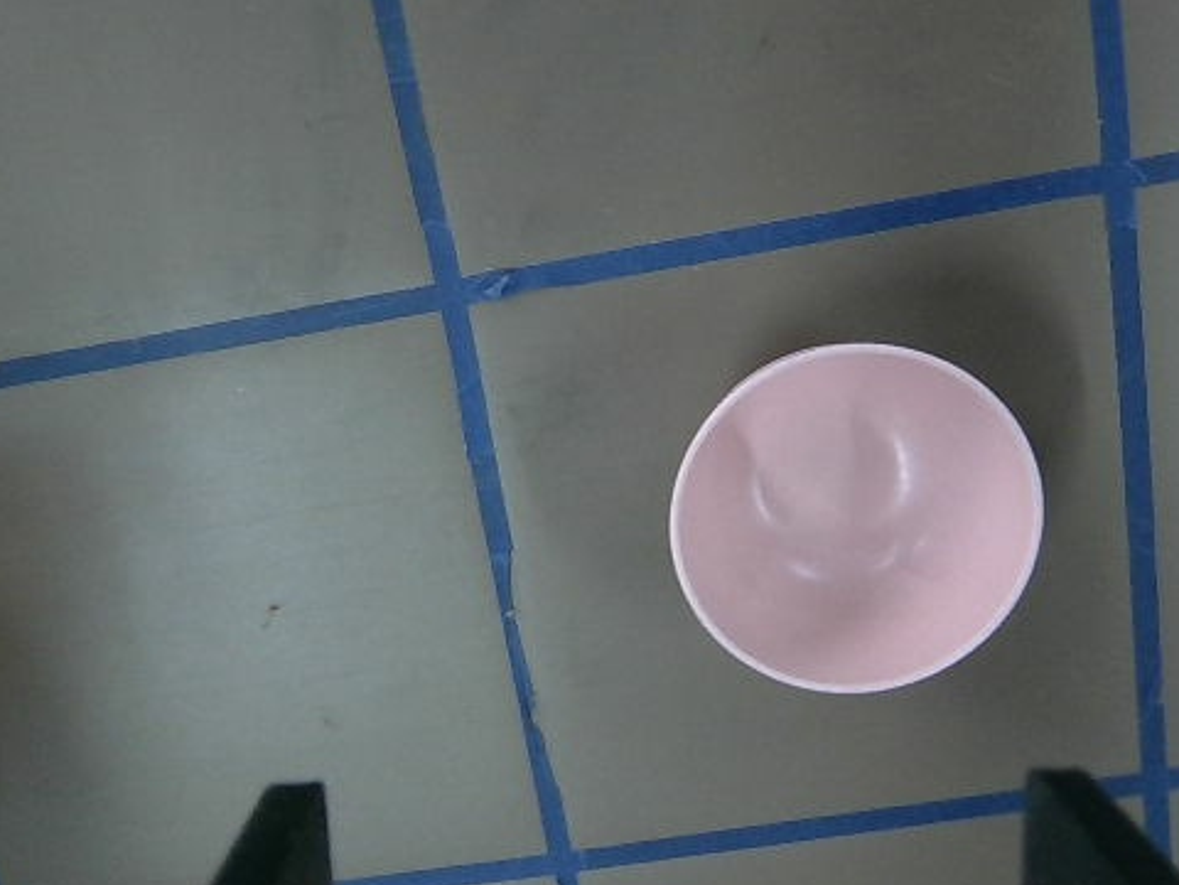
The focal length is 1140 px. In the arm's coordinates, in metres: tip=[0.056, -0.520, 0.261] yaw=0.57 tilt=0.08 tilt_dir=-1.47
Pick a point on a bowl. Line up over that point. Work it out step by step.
Bowl: pixel (856, 524)
Where the gripper would land: (649, 424)
Gap right in the picture ~ 0.075 m
Gap up in the picture ~ -0.037 m
Picture right, in the arm's axes = (cos(yaw), sin(yaw)) = (cos(0.57), sin(0.57)) = (0.842, 0.540)
Picture up, in the arm's axes = (-sin(yaw), cos(yaw)) = (-0.540, 0.842)
Move = gap right * picture right + gap up * picture up = 0.075 * (0.842, 0.540) + (-0.037) * (-0.540, 0.842) = (0.083, 0.009) m
Goal = tip + move = (0.056, -0.520) + (0.083, 0.009) = (0.139, -0.511) m
Length of the move = sqrt(0.083**2 + 0.009**2) = 0.083 m
Lined up before moving (within 0.02 m)? 0.083 >= 0.02, so no
